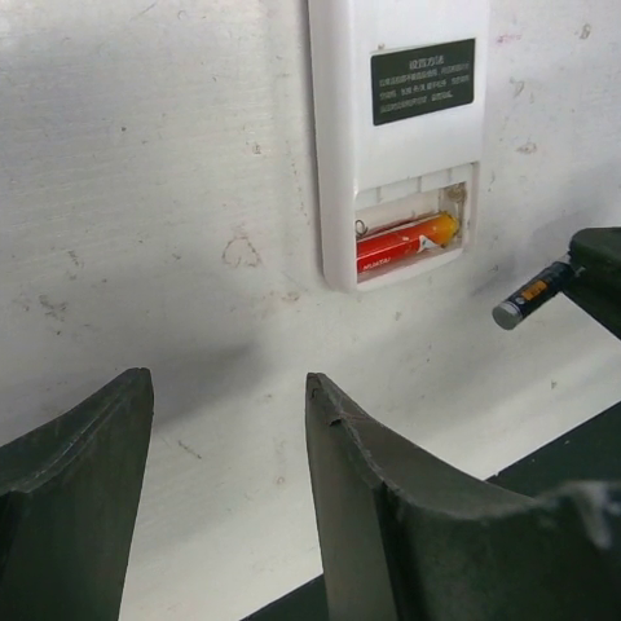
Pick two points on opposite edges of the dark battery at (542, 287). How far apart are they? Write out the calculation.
True size ~ 3.6 cm
Edges: (496, 323), (571, 266)
Size in pixels = sqrt((571 - 496)**2 + (323 - 266)**2) = 94 px
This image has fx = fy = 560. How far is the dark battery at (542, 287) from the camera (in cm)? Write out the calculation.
Distance = focal length * true size / size in pixels = 560 * 3.6 / 94 = 21.4 cm
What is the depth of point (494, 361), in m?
0.241
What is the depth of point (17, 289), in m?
0.133
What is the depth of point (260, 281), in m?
0.167
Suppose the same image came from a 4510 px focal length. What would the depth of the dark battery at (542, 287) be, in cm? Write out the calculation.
Distance = focal length * true size / size in pixels = 4510 * 3.6 / 94 = 172.7 cm
